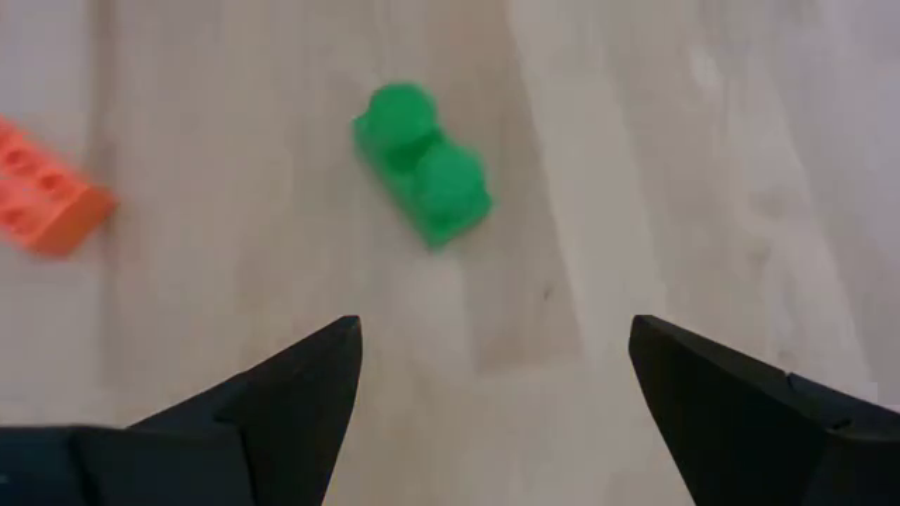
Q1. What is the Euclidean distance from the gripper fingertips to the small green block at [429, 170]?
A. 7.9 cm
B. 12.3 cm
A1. A

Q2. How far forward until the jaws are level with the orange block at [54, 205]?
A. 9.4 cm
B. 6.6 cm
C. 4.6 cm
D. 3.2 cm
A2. B

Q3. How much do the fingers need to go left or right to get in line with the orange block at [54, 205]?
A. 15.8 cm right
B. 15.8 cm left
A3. B

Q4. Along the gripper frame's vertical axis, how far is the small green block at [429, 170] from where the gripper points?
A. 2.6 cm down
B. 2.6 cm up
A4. B

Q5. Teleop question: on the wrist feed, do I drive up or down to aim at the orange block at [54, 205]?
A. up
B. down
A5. A

